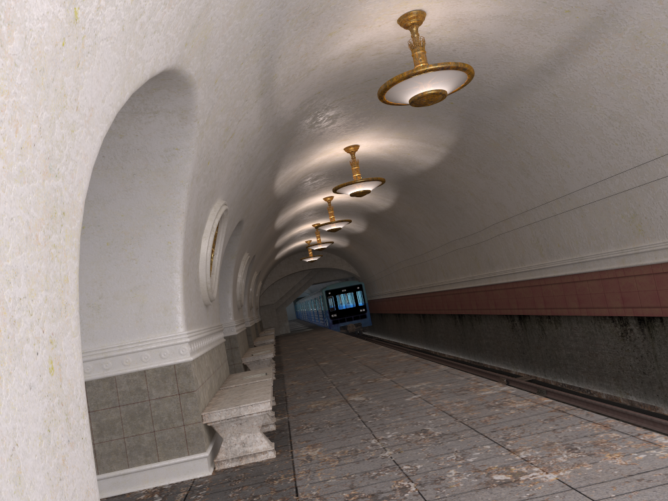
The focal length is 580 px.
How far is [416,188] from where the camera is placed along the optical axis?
13.4 meters

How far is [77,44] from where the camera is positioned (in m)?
2.15

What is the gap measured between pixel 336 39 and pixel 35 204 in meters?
4.57

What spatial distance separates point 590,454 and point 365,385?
15.6 feet

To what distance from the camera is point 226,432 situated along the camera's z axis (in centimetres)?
513

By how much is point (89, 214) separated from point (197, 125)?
1222 mm

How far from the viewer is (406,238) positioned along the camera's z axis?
18.0 metres

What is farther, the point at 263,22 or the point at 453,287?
the point at 453,287

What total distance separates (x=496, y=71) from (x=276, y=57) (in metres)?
3.34

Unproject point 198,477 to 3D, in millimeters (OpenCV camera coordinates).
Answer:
(-1146, 1912, 4921)

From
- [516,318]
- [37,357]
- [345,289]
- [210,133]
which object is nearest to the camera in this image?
[37,357]

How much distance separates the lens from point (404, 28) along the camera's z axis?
6138 millimetres

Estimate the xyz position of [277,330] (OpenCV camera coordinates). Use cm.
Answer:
(-302, 425, 3099)

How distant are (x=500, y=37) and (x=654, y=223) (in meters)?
3.01

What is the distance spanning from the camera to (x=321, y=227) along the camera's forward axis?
1539 cm

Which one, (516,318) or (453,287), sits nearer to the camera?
(516,318)

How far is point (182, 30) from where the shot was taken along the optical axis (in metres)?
3.25

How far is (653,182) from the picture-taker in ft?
22.8

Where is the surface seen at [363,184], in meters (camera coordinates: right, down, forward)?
(0.53, -1.19, 10.48)

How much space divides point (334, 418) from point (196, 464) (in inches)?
71.7

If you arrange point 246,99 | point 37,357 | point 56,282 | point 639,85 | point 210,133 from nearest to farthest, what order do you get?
point 37,357 < point 56,282 < point 210,133 < point 246,99 < point 639,85

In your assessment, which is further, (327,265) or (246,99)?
(327,265)

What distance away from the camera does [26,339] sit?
185 cm
